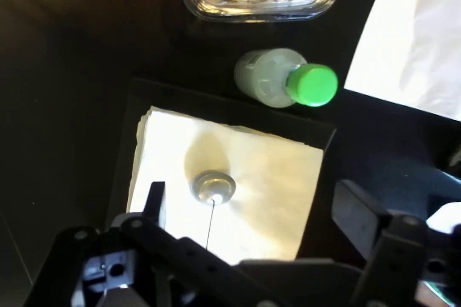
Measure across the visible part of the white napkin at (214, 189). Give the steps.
Real size ≈ 16.8 cm
Opposite edges: (133, 168), (308, 214)
Size in pixels = √((308 − 133)² + (214 − 168)²) = 181 px
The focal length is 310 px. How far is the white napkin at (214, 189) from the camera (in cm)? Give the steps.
Depth = focal length × real size ÷ size in pixels = 310 × 16.8 ÷ 181 = 28.8 cm
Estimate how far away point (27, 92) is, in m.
0.343
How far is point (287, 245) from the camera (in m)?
0.302
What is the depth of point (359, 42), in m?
0.344
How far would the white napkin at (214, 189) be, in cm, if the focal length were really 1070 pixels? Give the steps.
Depth = focal length × real size ÷ size in pixels = 1070 × 16.8 ÷ 181 = 99.3 cm
